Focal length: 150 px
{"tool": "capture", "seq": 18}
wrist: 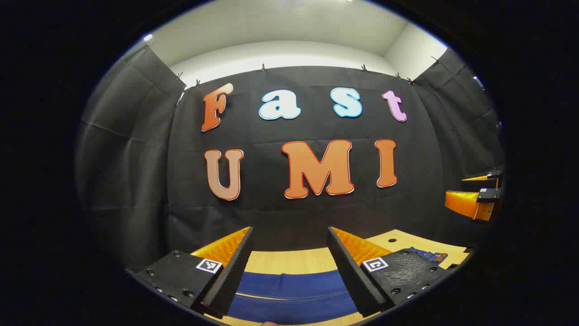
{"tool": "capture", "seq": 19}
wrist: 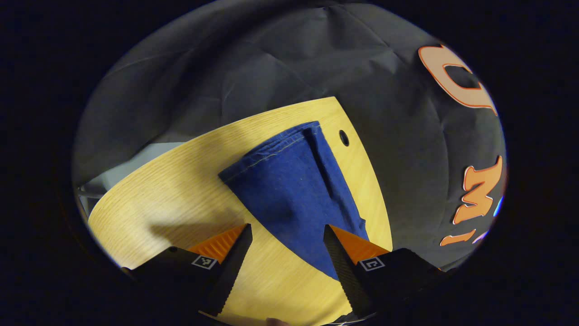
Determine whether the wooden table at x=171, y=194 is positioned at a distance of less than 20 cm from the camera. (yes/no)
yes
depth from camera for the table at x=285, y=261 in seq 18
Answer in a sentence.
The camera sees the table at x=285, y=261 in seq 18 at a depth of 58.8 cm.
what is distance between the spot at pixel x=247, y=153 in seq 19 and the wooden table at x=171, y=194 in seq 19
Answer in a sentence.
The distance of the spot at pixel x=247, y=153 in seq 19 from the wooden table at x=171, y=194 in seq 19 is about 10.9 cm.
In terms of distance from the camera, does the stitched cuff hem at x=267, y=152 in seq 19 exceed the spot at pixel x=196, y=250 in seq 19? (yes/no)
yes
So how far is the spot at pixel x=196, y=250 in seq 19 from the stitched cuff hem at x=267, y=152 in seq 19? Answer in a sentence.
The 3D distance between the spot at pixel x=196, y=250 in seq 19 and the stitched cuff hem at x=267, y=152 in seq 19 comes to 15.6 cm.
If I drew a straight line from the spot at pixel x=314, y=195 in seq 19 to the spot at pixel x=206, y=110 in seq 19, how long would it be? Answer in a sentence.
The actual distance between the spot at pixel x=314, y=195 in seq 19 and the spot at pixel x=206, y=110 in seq 19 is close to 65.4 cm.
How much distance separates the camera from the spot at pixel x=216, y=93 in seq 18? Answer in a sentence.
The spot at pixel x=216, y=93 in seq 18 appears at a camera distance of 76.9 cm.
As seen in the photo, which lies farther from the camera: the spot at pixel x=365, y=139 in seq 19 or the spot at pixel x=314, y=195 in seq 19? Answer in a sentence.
Checking the spot at pixel x=365, y=139 in seq 19 against the spot at pixel x=314, y=195 in seq 19, the farther from the camera turns out to be the spot at pixel x=365, y=139 in seq 19.
